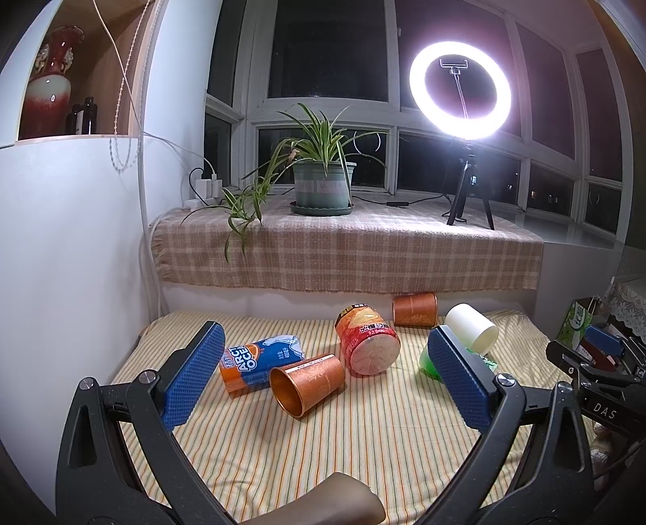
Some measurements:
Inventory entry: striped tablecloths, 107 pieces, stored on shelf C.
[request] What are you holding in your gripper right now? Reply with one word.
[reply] Nothing
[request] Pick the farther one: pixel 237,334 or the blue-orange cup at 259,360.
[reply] Pixel 237,334
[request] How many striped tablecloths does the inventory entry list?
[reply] 107 pieces
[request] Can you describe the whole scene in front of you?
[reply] Several cups and containers, including a blue and orange Oreo one, lie on a striped cloth between blue-padded gripper jaws. Behind them, a potted plant and a lit ring light on a tripod stand on a ledge covered with a checked cloth. Large windows behind the ledge look out on darkness.
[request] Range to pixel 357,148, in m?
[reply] 1.103 m
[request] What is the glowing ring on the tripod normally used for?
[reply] It is normally used to give even lighting for photos or videos.
